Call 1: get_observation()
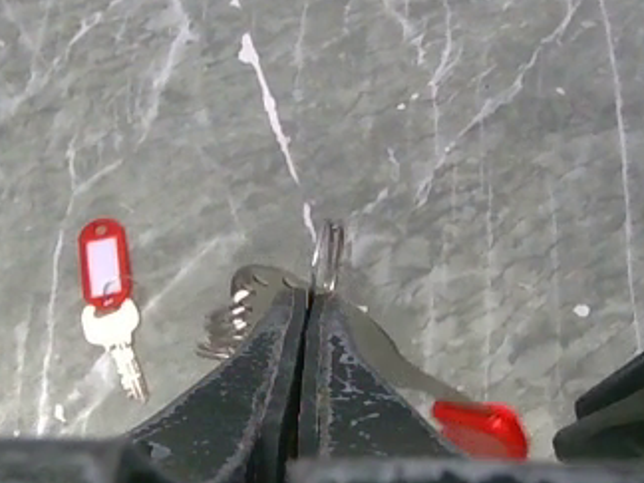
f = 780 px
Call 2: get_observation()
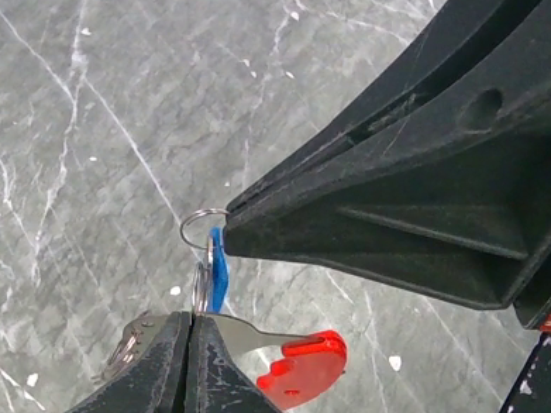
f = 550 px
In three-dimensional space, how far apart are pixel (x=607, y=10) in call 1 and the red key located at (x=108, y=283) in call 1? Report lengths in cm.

33.1cm

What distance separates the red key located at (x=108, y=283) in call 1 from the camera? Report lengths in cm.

37.4cm

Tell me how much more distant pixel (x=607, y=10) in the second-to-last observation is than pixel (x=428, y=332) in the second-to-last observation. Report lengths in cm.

8.5cm

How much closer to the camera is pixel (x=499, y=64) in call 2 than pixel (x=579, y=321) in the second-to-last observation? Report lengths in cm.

27.0cm

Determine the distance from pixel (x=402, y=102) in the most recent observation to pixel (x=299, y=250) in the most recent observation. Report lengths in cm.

4.9cm

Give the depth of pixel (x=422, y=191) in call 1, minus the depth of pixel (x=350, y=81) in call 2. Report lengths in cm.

-10.0cm

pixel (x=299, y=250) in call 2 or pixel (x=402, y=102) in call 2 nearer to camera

pixel (x=402, y=102) in call 2

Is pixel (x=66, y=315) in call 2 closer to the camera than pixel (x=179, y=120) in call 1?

yep

